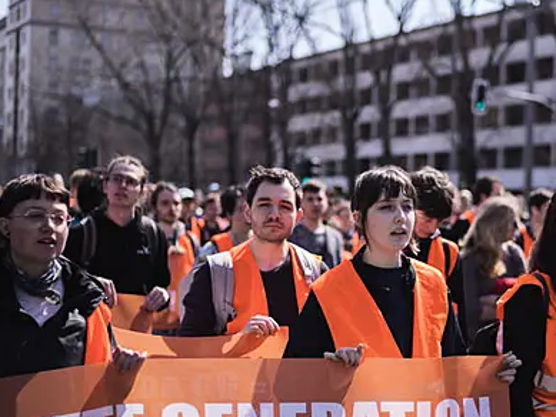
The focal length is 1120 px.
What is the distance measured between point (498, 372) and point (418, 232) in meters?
2.62

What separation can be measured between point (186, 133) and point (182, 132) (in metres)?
1.98

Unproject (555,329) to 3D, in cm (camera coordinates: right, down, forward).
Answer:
(109, 47, 432)

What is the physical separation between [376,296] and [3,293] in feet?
4.47

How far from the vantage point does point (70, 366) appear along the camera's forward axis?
13.2ft

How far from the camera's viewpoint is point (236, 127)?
137 ft

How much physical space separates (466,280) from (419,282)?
339 centimetres

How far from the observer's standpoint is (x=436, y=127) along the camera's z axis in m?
78.9

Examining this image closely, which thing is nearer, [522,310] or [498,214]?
[522,310]

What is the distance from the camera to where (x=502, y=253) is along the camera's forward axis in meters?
7.75

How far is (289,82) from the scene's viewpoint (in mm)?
37837

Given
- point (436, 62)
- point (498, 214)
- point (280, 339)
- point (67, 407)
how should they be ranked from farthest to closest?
point (436, 62)
point (498, 214)
point (280, 339)
point (67, 407)

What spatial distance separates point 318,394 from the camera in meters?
4.29

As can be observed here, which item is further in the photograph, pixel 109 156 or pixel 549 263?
pixel 109 156

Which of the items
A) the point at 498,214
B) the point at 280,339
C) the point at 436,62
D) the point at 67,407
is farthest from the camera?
the point at 436,62

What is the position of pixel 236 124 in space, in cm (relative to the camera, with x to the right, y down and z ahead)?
(-150, -306, 4137)

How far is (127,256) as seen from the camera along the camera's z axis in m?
6.97

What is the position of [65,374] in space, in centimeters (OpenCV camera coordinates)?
(-74, 58, 400)

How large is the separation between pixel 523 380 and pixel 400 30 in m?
27.8

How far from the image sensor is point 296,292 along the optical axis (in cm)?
529

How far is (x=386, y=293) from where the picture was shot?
430cm

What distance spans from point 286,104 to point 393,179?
34523 mm

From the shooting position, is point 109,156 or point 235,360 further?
point 109,156
